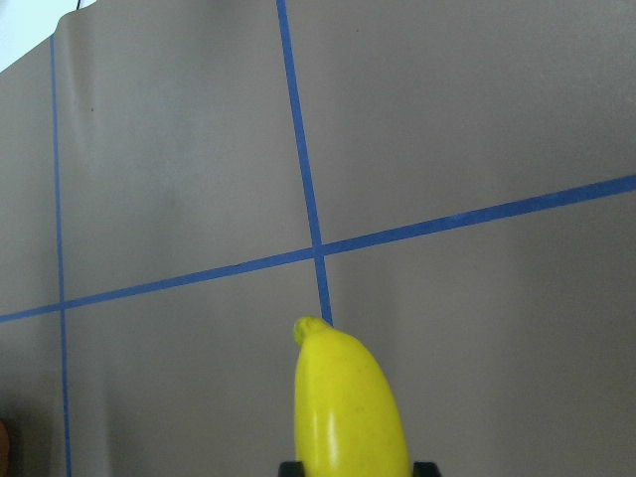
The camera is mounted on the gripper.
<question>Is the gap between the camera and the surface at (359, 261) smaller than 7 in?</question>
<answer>no</answer>
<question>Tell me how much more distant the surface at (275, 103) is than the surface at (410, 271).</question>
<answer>3.3 in</answer>
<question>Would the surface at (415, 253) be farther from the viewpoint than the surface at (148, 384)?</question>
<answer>no</answer>
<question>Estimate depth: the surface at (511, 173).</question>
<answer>13.1 in</answer>
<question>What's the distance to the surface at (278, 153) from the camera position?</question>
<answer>17.4 in</answer>
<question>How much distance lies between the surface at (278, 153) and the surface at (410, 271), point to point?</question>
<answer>6.8 in</answer>
